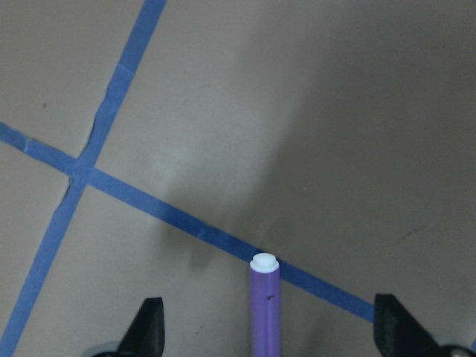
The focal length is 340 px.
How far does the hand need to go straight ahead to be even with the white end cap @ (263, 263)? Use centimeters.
2.2 centimeters
